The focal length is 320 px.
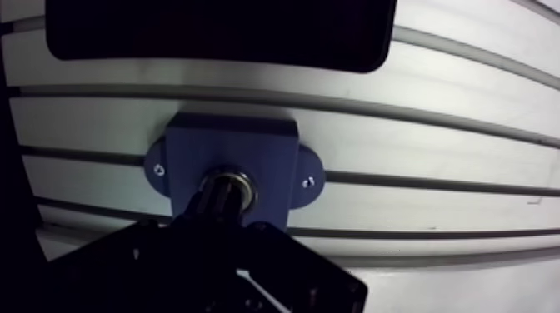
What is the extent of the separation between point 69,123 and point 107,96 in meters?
0.041

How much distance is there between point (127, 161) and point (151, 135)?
0.032 meters

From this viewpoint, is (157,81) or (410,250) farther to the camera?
(410,250)

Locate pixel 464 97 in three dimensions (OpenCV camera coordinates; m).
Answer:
(0.126, -0.045, 0.185)

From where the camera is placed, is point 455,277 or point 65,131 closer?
point 65,131

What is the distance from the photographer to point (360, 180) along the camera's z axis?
219mm

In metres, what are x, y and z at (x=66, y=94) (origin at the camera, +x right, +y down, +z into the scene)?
(-0.149, -0.050, 0.186)

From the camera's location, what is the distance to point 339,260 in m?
0.250

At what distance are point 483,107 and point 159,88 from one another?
0.220m

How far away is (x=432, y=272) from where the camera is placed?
250mm

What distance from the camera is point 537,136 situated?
0.662 feet

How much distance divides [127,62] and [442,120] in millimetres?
210

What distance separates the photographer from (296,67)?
0.589 ft

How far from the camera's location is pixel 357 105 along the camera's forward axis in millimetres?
195

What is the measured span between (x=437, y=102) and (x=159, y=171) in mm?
189

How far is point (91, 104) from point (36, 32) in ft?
0.230

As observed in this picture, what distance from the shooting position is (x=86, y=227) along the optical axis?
0.235 meters

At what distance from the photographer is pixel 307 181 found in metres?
0.206

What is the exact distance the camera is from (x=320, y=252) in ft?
0.818

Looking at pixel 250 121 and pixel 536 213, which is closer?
pixel 250 121

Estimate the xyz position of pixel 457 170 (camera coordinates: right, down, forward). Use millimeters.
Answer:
(135, 4, 211)
